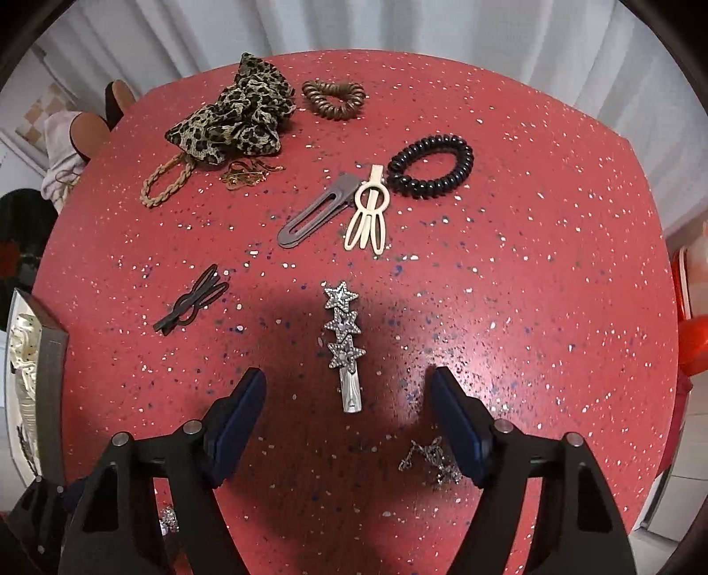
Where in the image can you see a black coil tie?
(432, 165)

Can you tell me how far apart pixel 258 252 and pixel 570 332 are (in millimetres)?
191

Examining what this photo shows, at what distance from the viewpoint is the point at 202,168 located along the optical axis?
180 mm

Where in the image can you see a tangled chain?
(440,466)

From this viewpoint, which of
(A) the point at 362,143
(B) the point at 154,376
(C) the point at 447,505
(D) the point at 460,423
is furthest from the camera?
(A) the point at 362,143

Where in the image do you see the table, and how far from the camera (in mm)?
(531, 309), 125 mm

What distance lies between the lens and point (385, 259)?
0.141 metres

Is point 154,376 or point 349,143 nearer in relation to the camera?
point 154,376

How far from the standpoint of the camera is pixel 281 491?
0.377ft

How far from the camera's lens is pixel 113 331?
0.497ft

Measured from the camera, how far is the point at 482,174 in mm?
150

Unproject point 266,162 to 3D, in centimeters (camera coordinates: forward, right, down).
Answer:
(17.0, -5.7, -10.1)

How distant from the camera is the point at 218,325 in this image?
0.466ft

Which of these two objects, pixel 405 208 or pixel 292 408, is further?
pixel 405 208

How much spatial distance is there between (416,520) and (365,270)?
13.7 cm

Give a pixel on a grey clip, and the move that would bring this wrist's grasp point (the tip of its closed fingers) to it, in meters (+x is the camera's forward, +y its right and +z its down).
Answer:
(314,212), offset (0.024, -0.020, -0.089)

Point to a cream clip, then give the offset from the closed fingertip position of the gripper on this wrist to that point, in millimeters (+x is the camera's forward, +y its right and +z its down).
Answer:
(367,216), offset (16, 10, -84)

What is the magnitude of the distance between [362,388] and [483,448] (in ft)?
0.232

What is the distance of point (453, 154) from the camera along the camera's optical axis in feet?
0.509

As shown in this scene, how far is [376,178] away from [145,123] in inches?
13.88

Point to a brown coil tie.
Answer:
(334,99)

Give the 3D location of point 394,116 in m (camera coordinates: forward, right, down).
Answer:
(0.172, 0.037, -0.143)

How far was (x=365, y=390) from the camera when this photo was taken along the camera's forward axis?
0.411 feet
